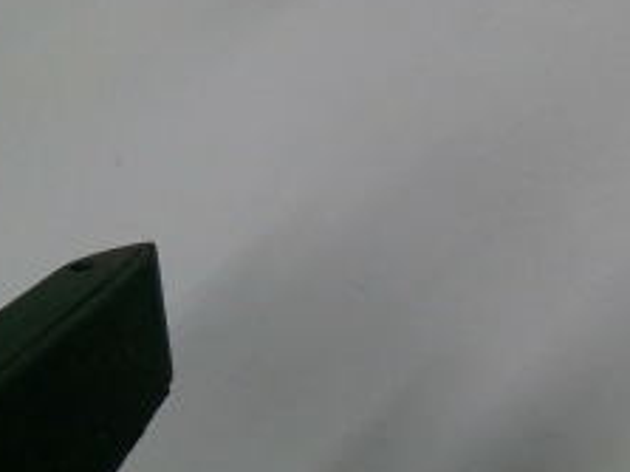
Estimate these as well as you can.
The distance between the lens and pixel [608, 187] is 0.151 metres.
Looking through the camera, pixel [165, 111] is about 0.190 metres away.
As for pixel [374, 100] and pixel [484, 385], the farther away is pixel [374, 100].
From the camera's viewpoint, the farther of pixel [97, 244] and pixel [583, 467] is pixel [97, 244].
